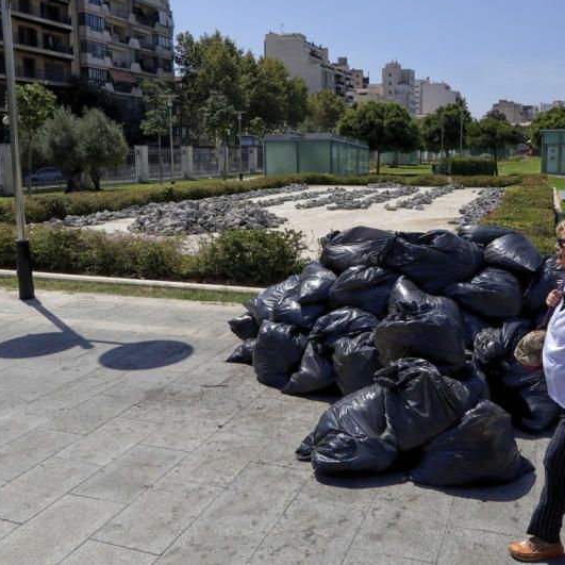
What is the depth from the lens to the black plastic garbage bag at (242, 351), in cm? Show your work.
Opposite edges: (225, 360), (252, 360)
True size parallel to the image plane: about 25.2 cm
Size in the image = 252 - 225 = 27 px
Focal length: about 600 px
Distance = focal length * true size / size in the image = 600 * 25.2 / 27 = 560.0 cm
